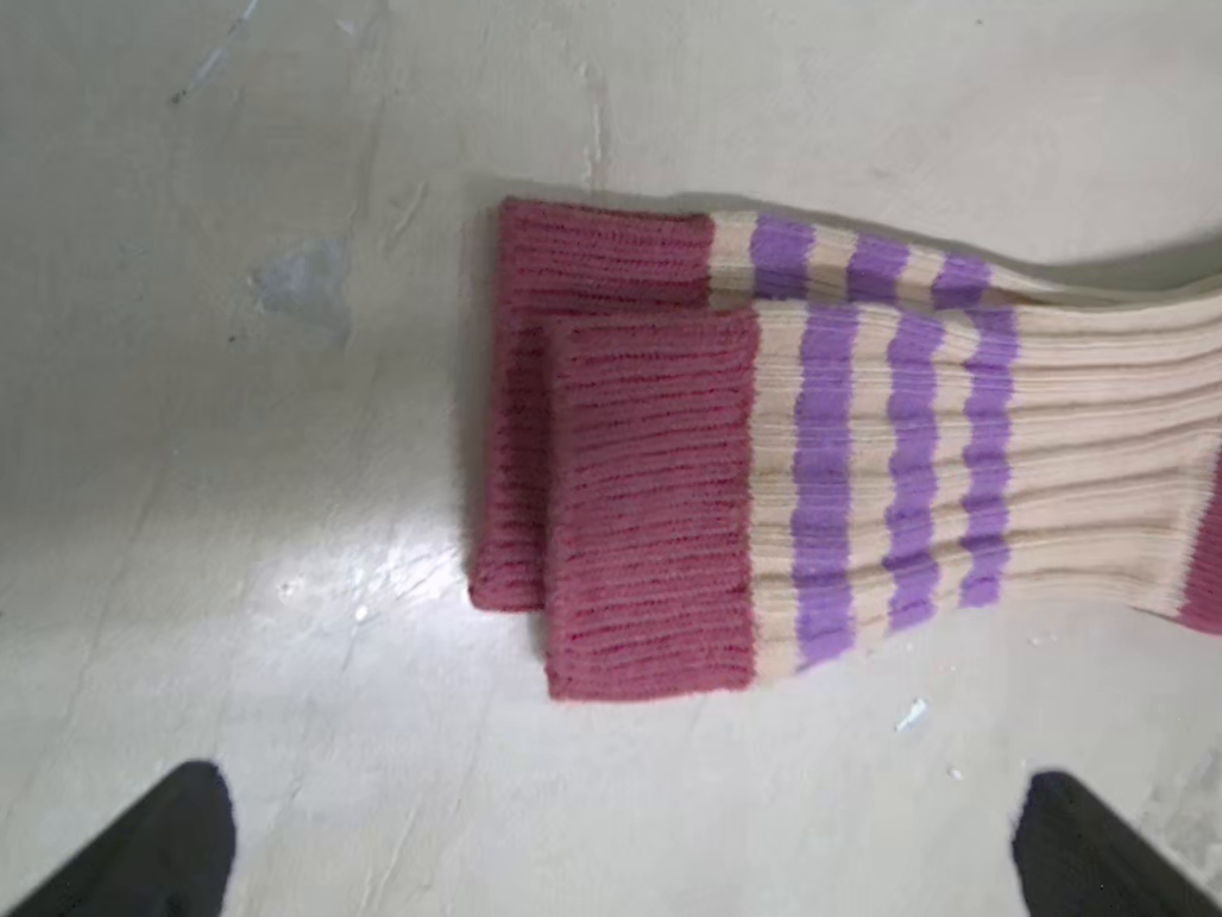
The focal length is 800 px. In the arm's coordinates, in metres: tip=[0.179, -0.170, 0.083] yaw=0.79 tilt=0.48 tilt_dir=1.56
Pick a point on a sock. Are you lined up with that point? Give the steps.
Sock: at (816, 466)
Where the gripper would land: (533, 591)
Error right in the picture ≈ 0.061 m
Error up in the picture ≈ 0.018 m
Picture right, in the arm's axes = (cos(yaw), sin(yaw)) = (cos(0.79), sin(0.79)) = (0.704, 0.710)
Picture up, in the arm's axes = (-sin(yaw), cos(yaw)) = (-0.710, 0.704)
Move = error right × picture right + error up × picture up = 0.061 × (0.704, 0.710) + 0.018 × (-0.710, 0.704) = (0.030, 0.056) m
Target = tip + move = (0.179, -0.170) + (0.030, 0.056) = (0.209, -0.114) m
Length of the move = √(0.030² + 0.056²) = 0.064 m
Lined up (within 0.02 m)? 0.064 ≥ 0.02, so no
